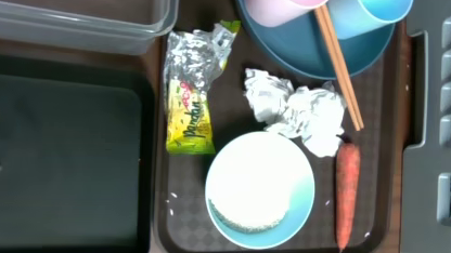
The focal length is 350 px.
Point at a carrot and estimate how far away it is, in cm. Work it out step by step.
Pixel: (348, 161)
Opposite edges: (346, 246), (348, 144)
Size in the image = √((348 - 346)² + (246 - 144)²) = 102 px
Actual size ≈ 12.6 cm
Depth = focal length · actual size / size in the image = 350 · 12.6 / 102 = 43.2 cm
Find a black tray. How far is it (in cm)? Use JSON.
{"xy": [29, 140], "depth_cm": 32.2}
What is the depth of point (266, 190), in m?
0.398
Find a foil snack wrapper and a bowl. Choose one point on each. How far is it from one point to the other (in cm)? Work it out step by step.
Foil snack wrapper: at (198, 49), depth ≈ 36.3 cm
Bowl: at (261, 160), depth ≈ 39.7 cm
Gap in the image plane ≈ 13.1 cm
Depth gap = 39.7 - 36.3 = 3.4 cm
Distance = √(gap in the image plane² + depth gap²) = √(13.1² + 3.4²) = 13.5 cm
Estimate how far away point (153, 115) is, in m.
0.360
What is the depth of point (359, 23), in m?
0.376
